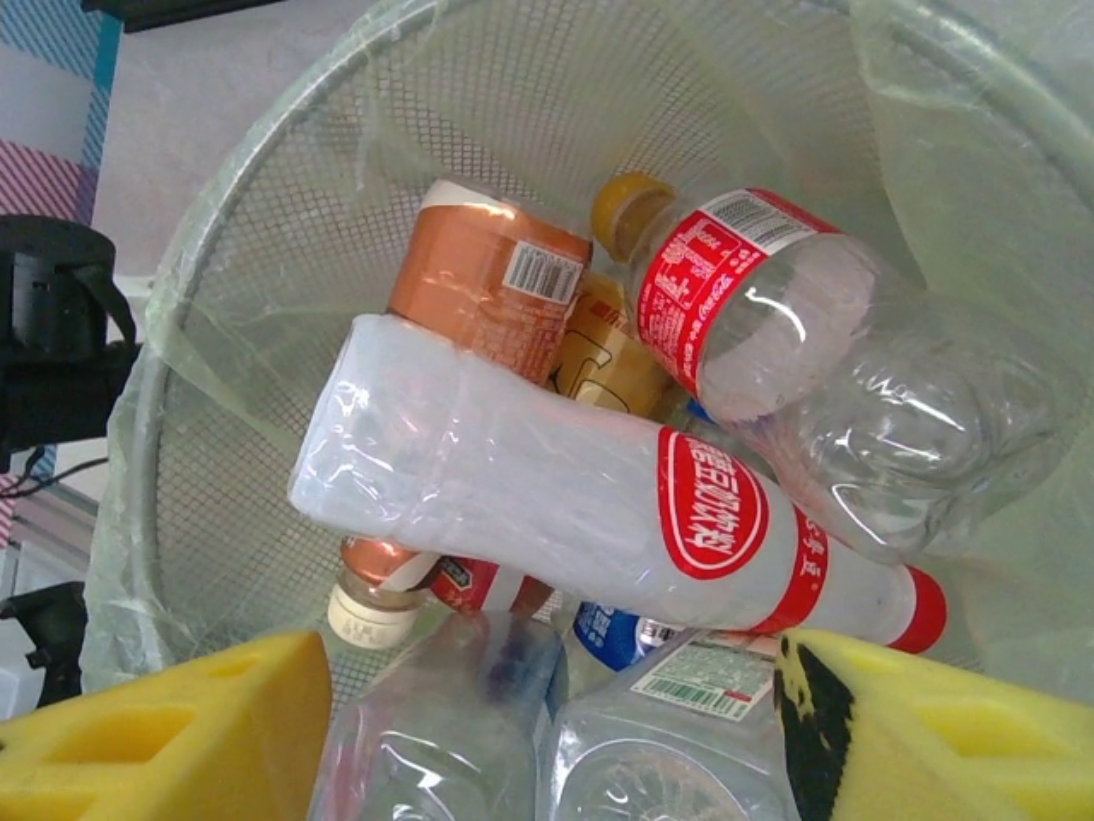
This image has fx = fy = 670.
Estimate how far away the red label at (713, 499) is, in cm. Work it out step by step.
Physical size ≈ 3.6 cm
Opposite edges: (713, 447), (713, 578)
Apparent size = 578 − 447 = 131 px
Distance from the camera = focal length × physical size / apparent size = 670 × 3.6 / 131 = 18.4 cm
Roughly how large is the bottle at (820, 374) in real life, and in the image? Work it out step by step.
Physical size ≈ 12.4 cm
Opposite edges: (623, 266), (1028, 488)
Apparent size = √((1028 − 623)² + (488 − 266)²) = 462 px
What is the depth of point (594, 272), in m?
0.25
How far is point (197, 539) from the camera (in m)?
0.22
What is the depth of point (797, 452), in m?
0.18
